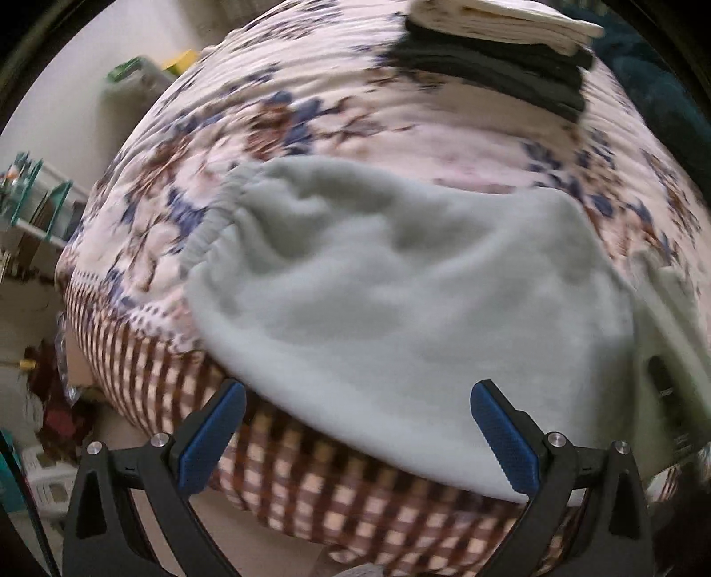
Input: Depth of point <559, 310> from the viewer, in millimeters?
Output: Roughly 170 millimeters from the viewpoint.
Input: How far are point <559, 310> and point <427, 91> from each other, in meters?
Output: roughly 0.282 meters
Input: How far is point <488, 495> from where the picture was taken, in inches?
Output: Looks like 5.2 inches.
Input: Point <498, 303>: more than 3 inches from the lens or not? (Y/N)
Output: Y.
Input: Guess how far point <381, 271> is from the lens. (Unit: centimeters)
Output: That's 18.9 centimeters.
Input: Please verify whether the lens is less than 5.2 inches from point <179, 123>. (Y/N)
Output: N.
